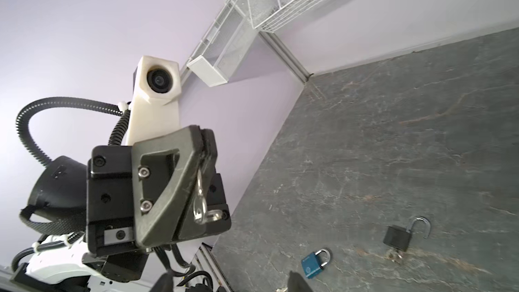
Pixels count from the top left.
<question>If the picture were reflected across its vertical centre line, is the black padlock near x=396, y=237 then to the right or left of the blue padlock near x=314, y=263? Answer in JSON.</question>
<answer>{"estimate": "left"}</answer>
<question>Is it untrue that the black padlock near x=396, y=237 is not right of the blue padlock near x=314, y=263? Answer in JSON.</question>
<answer>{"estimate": "yes"}</answer>
